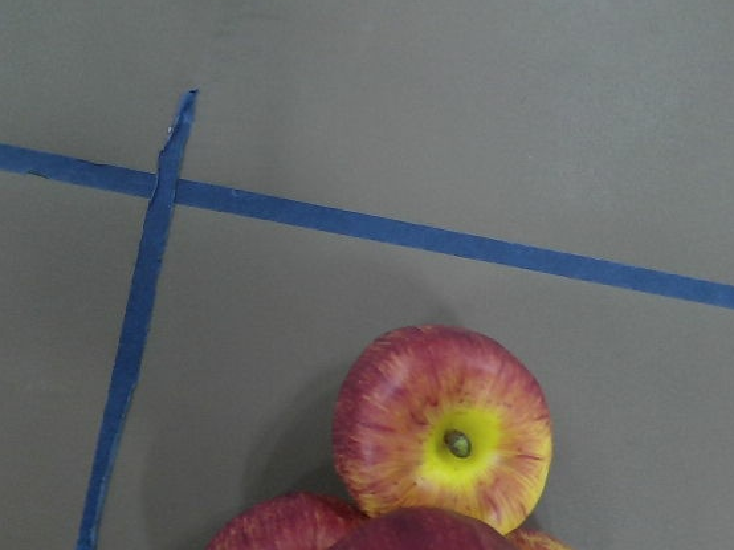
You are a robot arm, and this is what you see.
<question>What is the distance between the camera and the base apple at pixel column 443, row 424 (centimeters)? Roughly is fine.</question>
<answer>I'd estimate 18 centimeters.</answer>
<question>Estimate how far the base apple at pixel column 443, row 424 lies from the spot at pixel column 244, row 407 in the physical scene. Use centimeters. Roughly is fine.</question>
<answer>8 centimeters or so.</answer>
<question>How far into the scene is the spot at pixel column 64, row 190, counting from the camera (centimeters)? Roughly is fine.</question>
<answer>Somewhere near 23 centimeters.</answer>
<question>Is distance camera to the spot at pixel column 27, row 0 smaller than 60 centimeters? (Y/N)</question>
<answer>Y</answer>
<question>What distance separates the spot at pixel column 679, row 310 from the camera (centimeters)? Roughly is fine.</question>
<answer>Approximately 25 centimeters.</answer>
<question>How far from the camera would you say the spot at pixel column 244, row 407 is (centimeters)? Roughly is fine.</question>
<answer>Roughly 23 centimeters from the viewpoint.</answer>
